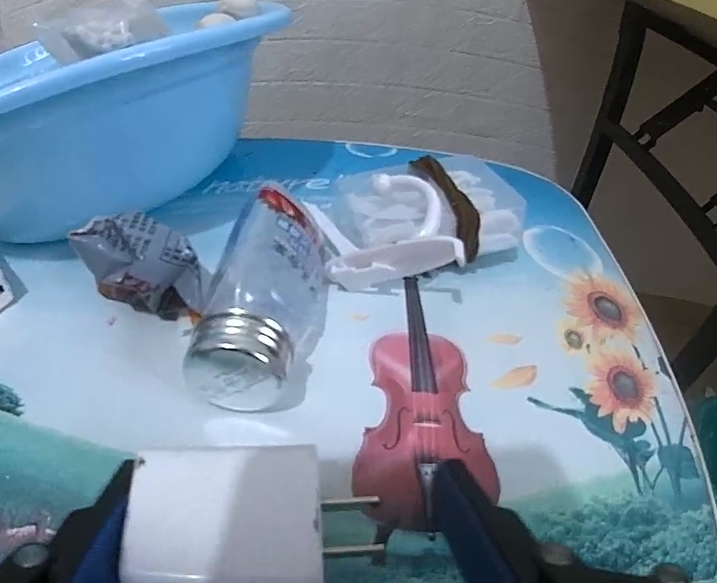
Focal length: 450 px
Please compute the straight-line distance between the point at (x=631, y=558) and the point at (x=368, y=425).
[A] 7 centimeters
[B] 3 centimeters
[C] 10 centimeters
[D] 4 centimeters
[C]
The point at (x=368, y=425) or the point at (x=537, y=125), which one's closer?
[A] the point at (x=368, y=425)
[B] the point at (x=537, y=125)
[A]
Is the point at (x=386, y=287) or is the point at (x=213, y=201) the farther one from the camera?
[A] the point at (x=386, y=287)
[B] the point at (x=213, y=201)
[B]
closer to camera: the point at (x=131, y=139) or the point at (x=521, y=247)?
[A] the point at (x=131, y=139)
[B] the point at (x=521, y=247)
[A]
